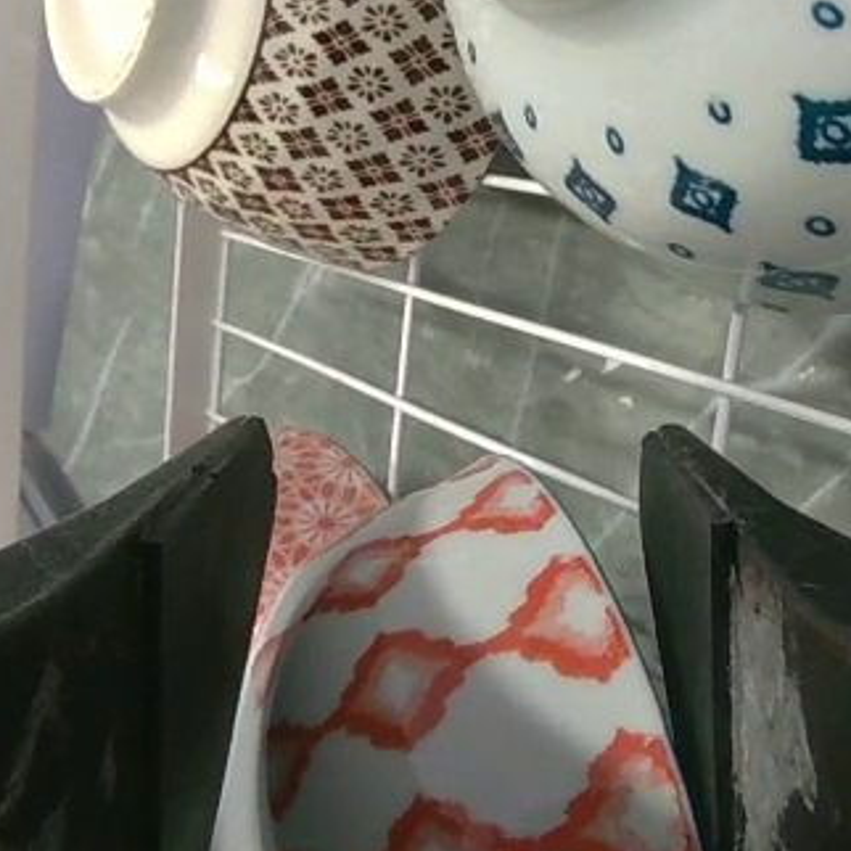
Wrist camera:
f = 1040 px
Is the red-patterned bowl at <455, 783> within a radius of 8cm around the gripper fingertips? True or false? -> True.
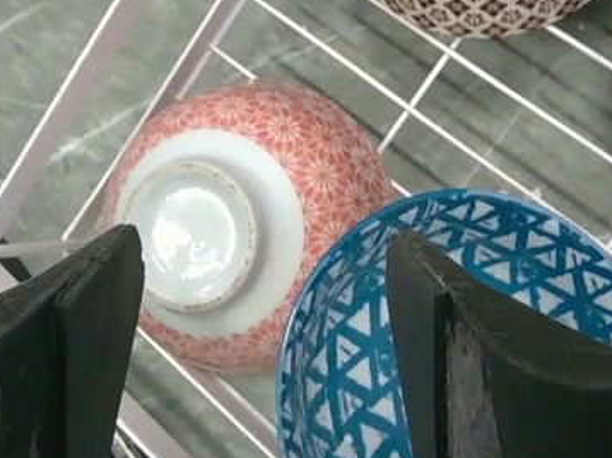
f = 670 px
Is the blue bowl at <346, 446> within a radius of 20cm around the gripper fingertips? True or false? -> True.
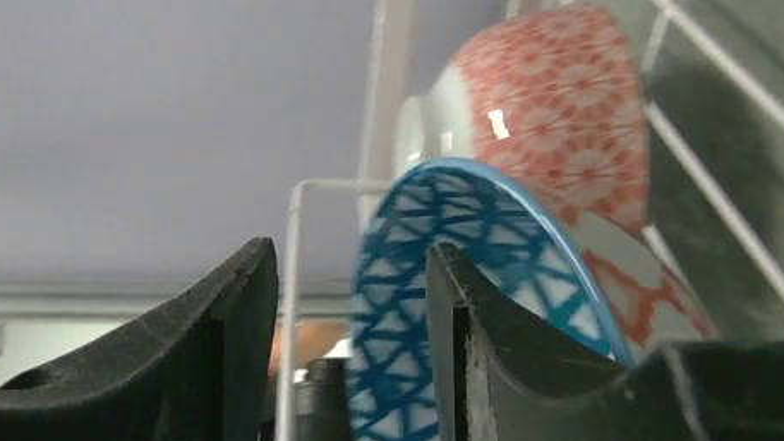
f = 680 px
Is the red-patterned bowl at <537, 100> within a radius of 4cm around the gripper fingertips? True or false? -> False.
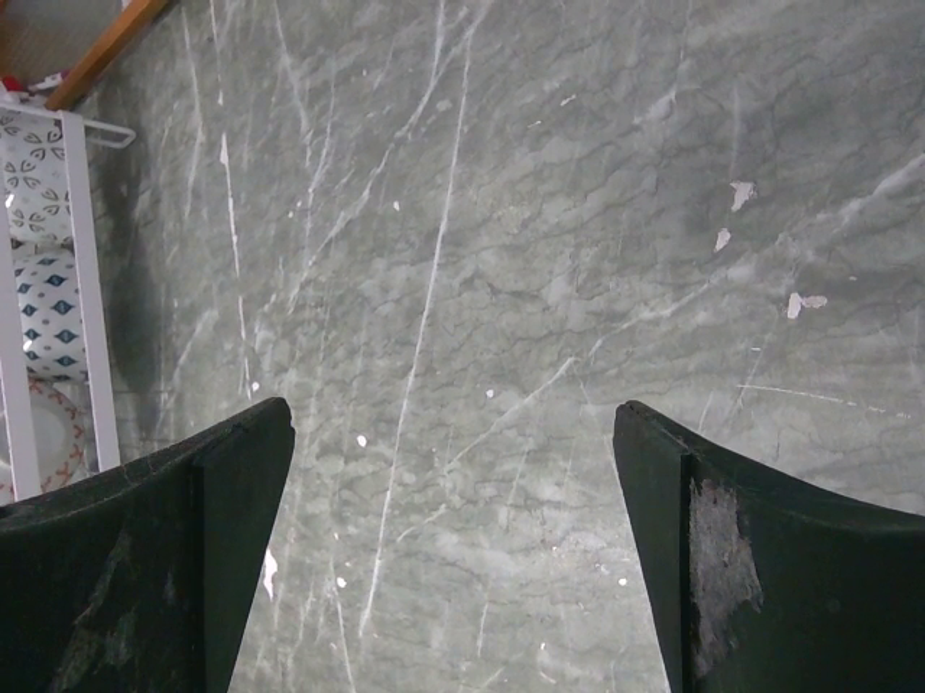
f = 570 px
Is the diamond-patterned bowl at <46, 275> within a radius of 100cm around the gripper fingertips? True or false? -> True.
